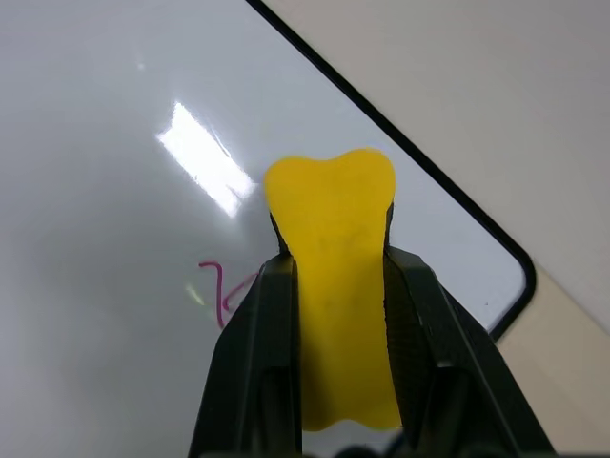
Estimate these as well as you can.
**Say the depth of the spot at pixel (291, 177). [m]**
About 0.10 m

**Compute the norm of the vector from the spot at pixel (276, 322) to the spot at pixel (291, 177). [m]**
About 0.04 m

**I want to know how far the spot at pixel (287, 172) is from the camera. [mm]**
About 101 mm

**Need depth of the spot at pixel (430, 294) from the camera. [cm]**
About 7 cm

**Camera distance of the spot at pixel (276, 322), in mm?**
About 67 mm

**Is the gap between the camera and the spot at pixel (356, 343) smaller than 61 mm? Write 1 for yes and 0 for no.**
0

